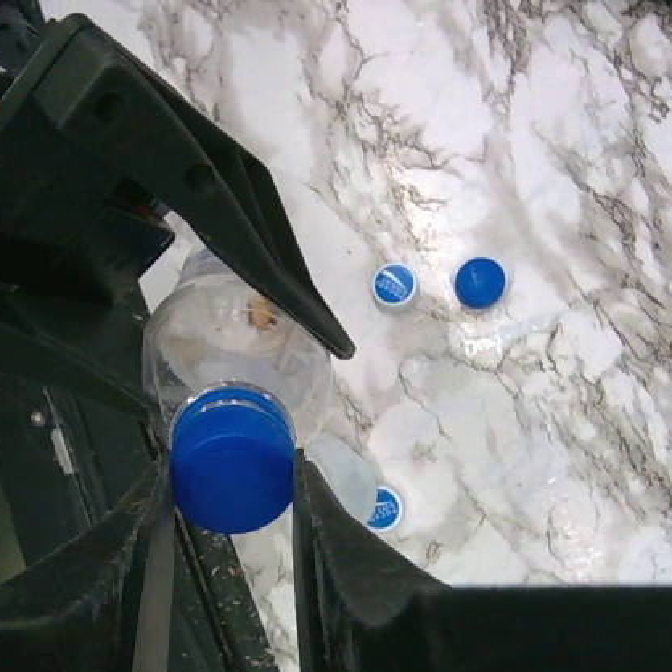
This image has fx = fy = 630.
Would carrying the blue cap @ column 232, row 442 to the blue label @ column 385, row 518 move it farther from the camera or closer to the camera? farther
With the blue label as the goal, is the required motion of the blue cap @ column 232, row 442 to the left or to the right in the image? right
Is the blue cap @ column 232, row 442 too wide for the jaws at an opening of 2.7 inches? no
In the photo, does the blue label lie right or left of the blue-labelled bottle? right
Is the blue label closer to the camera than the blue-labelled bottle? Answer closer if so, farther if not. farther
